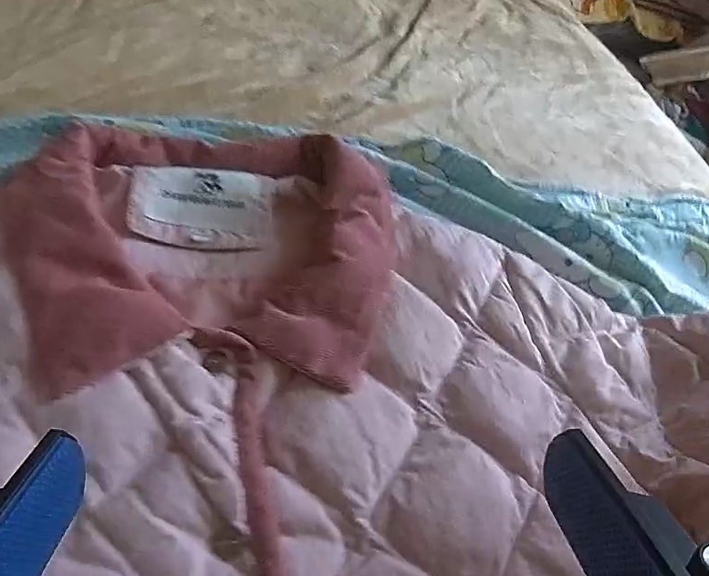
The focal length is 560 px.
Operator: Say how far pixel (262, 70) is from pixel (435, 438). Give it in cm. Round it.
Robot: The segment joining pixel (262, 70) and pixel (435, 438) has a length of 39 cm.
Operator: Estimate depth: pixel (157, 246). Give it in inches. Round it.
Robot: From the lens, pixel (157, 246) is about 12 in away.
